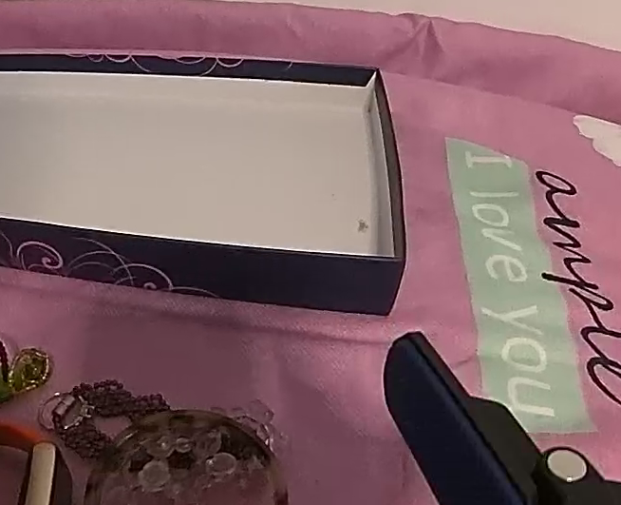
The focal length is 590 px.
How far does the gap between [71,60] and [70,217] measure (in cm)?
15.4

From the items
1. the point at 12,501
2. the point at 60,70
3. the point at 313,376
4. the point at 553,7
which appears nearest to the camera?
the point at 12,501

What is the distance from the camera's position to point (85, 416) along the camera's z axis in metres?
0.194

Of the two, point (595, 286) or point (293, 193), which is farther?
point (293, 193)

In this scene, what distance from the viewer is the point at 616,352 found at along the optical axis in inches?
9.53

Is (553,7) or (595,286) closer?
(595,286)

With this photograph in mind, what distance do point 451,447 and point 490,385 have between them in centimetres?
14.6

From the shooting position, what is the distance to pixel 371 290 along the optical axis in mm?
240

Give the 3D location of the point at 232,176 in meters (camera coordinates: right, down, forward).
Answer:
(-0.043, -0.042, 0.316)

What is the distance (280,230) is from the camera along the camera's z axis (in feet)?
0.940

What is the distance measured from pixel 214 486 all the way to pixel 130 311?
0.297 ft

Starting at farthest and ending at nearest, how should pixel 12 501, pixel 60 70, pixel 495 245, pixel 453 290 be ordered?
pixel 60 70, pixel 495 245, pixel 453 290, pixel 12 501

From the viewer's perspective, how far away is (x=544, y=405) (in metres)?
0.219

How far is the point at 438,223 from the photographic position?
30.3 centimetres

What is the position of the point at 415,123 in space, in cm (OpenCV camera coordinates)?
(7.1, -8.1, 37.2)

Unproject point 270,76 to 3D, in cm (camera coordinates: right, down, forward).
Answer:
(-2.4, -11.5, 37.4)

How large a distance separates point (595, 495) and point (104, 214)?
263 mm

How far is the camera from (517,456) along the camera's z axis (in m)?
0.080

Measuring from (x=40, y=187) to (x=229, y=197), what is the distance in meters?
0.105

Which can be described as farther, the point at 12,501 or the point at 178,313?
the point at 178,313

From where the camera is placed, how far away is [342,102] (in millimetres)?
381

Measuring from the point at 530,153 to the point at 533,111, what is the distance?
2.33 inches

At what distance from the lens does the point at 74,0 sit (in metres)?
0.427
